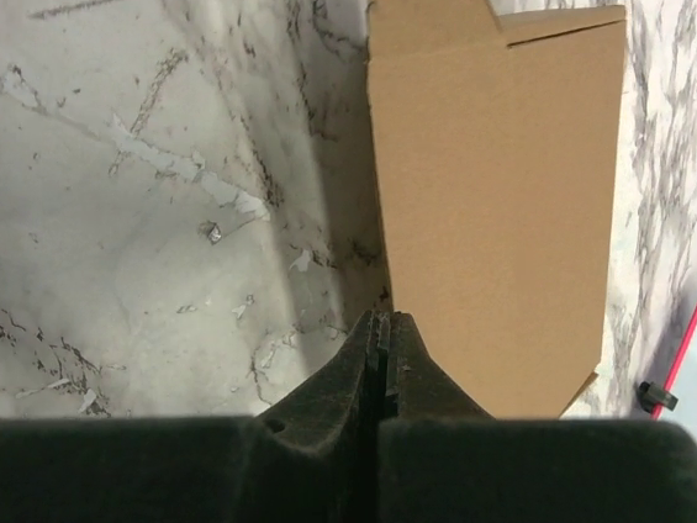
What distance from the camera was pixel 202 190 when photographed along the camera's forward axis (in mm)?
163

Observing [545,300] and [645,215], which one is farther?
[645,215]

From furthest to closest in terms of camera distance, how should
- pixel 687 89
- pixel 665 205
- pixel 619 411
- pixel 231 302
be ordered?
1. pixel 619 411
2. pixel 665 205
3. pixel 687 89
4. pixel 231 302

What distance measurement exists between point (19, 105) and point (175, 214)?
4.5 centimetres

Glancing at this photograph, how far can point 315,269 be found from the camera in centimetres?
19.8

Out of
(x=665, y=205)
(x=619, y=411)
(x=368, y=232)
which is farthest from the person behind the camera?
(x=619, y=411)

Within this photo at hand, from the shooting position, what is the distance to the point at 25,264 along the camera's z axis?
140 millimetres

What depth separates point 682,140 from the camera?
41.6cm

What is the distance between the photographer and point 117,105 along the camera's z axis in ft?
0.47

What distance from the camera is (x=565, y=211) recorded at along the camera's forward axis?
0.20 m

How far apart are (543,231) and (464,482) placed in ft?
0.59

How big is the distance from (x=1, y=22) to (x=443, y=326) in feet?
0.46

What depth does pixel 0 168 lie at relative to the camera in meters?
0.13

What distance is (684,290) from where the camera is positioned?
1.722 feet

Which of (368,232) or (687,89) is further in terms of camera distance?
(687,89)

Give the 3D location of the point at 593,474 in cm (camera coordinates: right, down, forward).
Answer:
(1.4, 1.2, 3.0)

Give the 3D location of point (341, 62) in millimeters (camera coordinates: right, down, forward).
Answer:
(-2, -68, 182)

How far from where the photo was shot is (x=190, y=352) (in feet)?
0.57

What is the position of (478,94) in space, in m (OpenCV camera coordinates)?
(0.038, -0.049, 0.152)

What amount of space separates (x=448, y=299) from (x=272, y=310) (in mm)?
62

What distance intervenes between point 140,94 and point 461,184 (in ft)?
0.30

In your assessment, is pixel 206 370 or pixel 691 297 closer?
pixel 206 370

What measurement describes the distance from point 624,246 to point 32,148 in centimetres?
38.3
